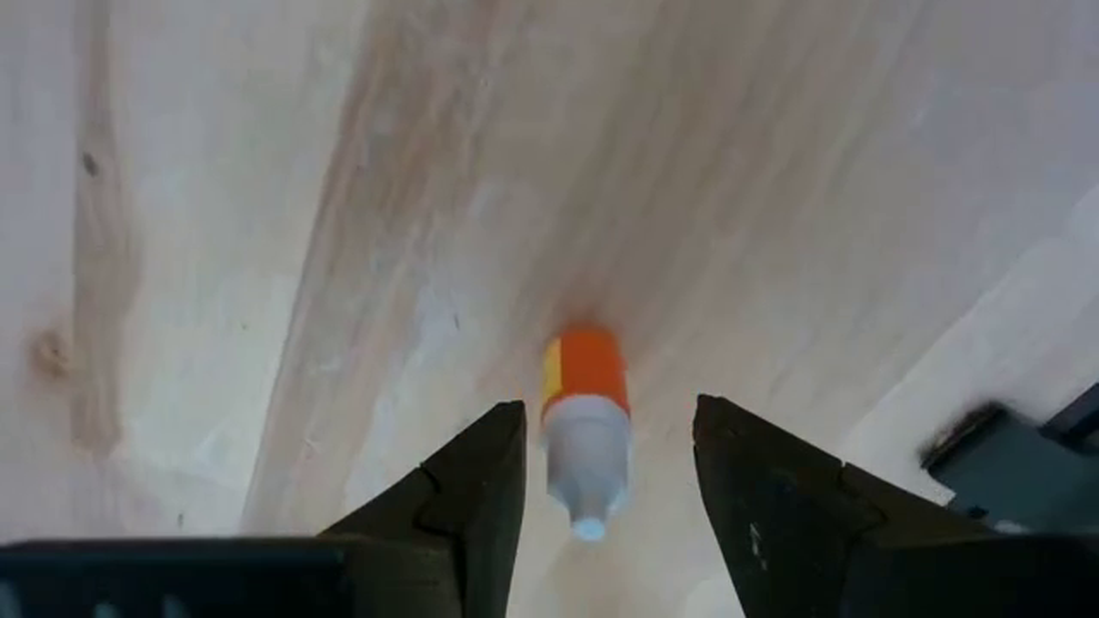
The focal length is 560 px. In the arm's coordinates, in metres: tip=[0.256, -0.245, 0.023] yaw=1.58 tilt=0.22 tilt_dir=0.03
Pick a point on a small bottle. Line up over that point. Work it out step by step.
Small bottle: pixel (584, 421)
Going straight down, the gripper lands at: (605, 411)
Offset right in the image ≈ -0.005 m
Offset up in the image ≈ 0.000 m
Image right, in the arm's axes = (cos(yaw), sin(yaw)) = (cos(1.58), sin(1.58)) = (-0.009, 1.000)
Image up, in the arm's axes = (-sin(yaw), cos(yaw)) = (-1.000, -0.009)
Move = offset right · image right + offset up · image up = -0.005 · (-0.009, 1.000) + 0.000 · (-1.000, -0.009) = (0.000, -0.005) m
Target = tip + move = (0.256, -0.245) + (0.000, -0.005) = (0.256, -0.250) m
Distance to move = √(0.000² + (-0.005)²) = 0.005 m
Already lined up (within 0.02 m)? 0.005 < 0.02, so yes
